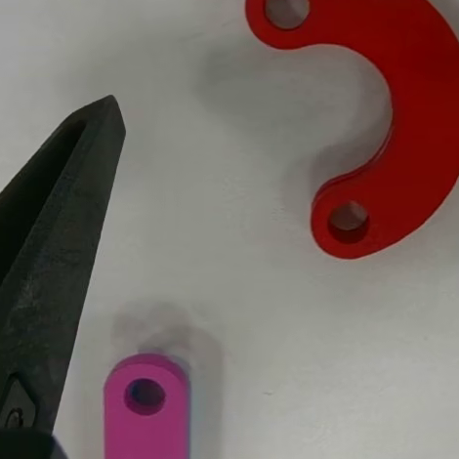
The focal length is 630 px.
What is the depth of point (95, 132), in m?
0.11
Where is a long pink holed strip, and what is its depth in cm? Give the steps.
Position in the image: (146, 383)
Endpoints: (104, 418), (188, 418)
Span in pixels = 188 - 104 = 84 px
True span: about 2.0 cm
Depth = focal length * true span / span in pixels = 630 * 2.0 / 84 = 15.0 cm
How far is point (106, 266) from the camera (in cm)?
15.5
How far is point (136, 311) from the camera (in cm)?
15.7
